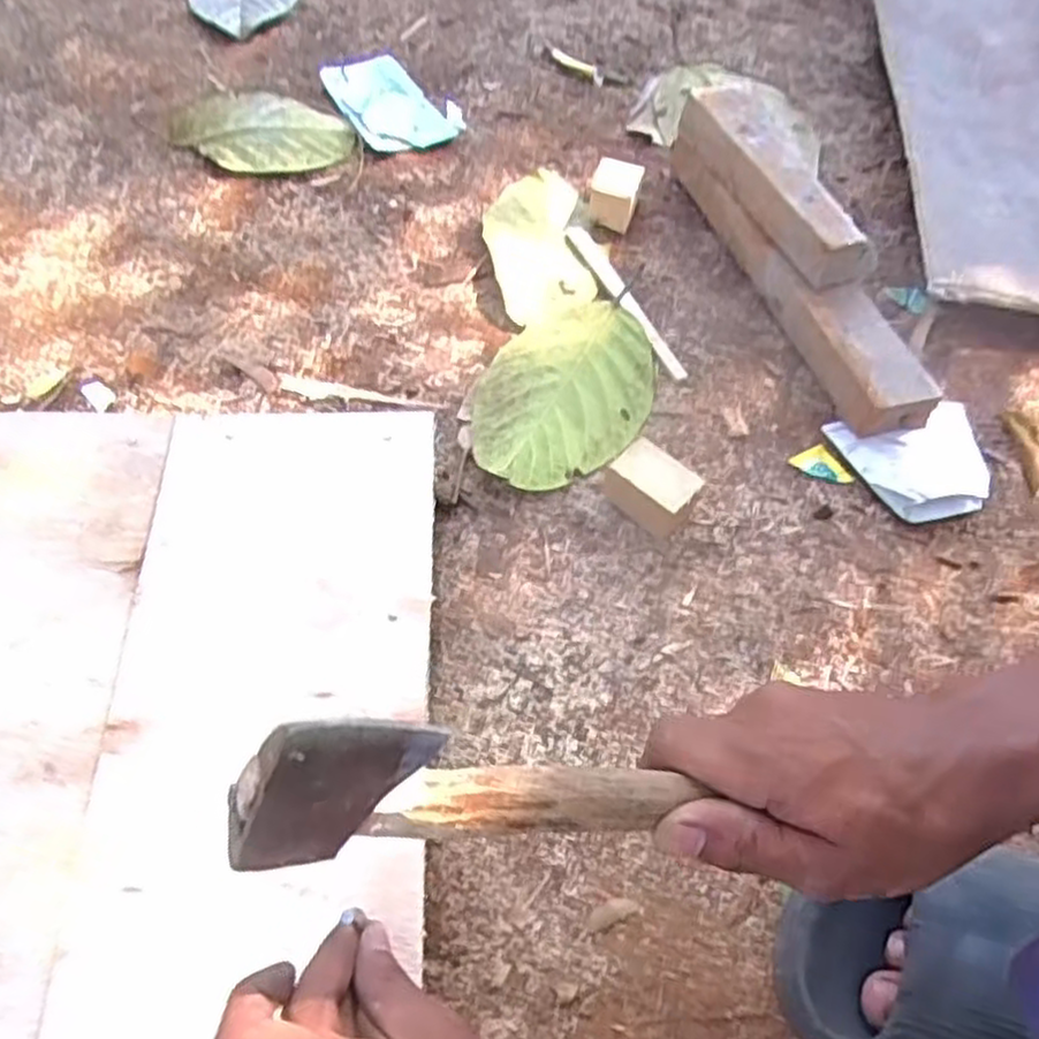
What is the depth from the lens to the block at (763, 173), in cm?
68.6
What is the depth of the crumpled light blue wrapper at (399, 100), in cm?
81.4
